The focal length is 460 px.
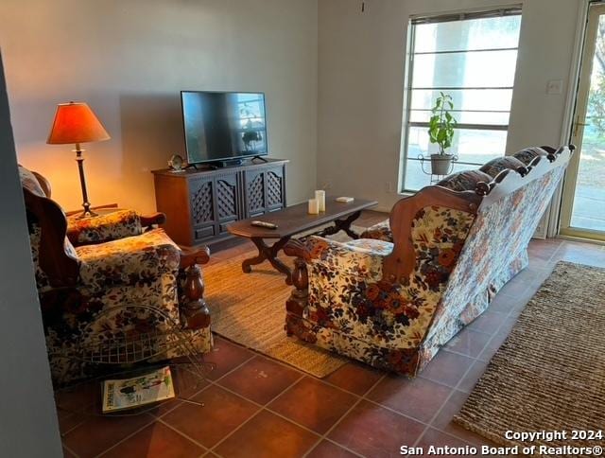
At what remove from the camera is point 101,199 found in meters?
3.76

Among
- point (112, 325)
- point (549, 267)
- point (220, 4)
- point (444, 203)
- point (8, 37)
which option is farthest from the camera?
point (220, 4)

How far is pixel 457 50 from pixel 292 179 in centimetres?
233

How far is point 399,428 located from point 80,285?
150 centimetres

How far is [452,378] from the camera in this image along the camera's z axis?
2.25 meters

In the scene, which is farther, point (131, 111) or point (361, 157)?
point (361, 157)

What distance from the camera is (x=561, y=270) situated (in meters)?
3.63

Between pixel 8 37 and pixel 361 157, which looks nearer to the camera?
pixel 8 37

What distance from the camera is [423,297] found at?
2.04 metres

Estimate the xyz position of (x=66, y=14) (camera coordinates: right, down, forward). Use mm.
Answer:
(-1711, -1553, 3324)

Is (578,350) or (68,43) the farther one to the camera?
(68,43)

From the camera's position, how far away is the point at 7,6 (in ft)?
9.82

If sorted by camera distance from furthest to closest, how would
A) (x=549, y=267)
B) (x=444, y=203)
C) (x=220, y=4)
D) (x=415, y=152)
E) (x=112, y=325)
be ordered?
(x=415, y=152) → (x=220, y=4) → (x=549, y=267) → (x=112, y=325) → (x=444, y=203)

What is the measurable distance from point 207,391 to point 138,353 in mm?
409

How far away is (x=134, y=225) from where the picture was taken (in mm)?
2867

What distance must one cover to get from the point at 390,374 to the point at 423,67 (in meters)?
3.89

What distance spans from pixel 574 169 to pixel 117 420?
14.4 feet

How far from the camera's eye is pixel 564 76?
4.14 m

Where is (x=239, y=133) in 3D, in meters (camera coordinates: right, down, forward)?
(-0.60, -0.91, 4.39)

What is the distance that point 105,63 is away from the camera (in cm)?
362

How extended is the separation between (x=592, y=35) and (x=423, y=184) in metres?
2.15

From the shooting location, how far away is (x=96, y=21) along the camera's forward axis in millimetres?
3514

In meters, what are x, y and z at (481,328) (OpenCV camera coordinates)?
(1.07, 0.60, 2.73)
